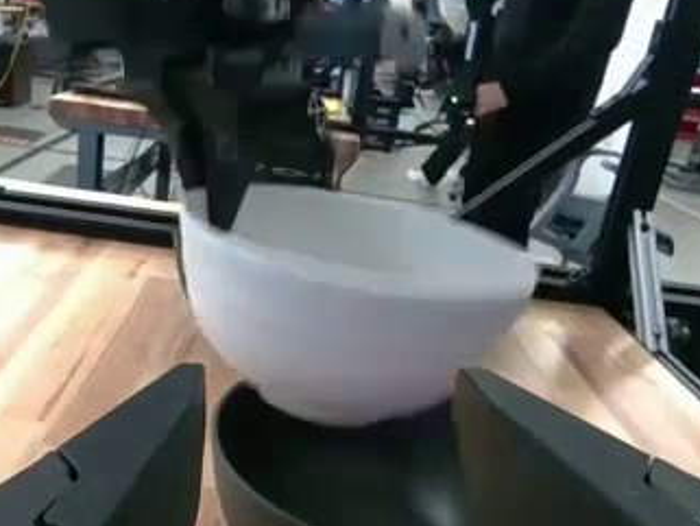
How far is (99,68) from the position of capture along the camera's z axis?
290 millimetres

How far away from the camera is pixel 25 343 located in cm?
49.9

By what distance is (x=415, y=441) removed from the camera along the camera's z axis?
37.1 centimetres

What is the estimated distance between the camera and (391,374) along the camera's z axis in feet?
0.875

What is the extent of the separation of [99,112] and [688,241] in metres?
3.442

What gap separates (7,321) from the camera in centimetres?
52.4

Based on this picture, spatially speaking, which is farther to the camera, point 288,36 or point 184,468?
point 288,36

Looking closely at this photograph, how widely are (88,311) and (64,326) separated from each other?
36 mm

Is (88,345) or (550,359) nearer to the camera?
(88,345)

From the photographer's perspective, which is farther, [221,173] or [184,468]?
[221,173]

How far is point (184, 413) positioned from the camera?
8.7cm

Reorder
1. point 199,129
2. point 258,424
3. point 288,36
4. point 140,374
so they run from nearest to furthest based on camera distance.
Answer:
point 288,36
point 199,129
point 258,424
point 140,374

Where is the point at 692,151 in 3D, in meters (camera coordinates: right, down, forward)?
(2.322, -0.758, 5.085)

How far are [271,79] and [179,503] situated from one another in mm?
239

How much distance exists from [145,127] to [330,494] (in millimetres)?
1456

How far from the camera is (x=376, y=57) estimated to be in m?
0.263

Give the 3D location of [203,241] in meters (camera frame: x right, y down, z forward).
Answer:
(-0.058, -0.009, 0.276)

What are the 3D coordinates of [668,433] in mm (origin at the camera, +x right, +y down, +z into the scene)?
(235, 127, 547)

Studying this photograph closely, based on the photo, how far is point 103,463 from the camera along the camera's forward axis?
70 millimetres

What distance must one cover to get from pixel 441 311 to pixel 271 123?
0.126 metres

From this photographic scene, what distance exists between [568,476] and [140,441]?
45mm

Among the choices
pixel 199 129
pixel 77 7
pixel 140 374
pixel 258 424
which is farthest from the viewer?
pixel 140 374

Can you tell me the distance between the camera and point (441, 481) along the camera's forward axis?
1.188 ft
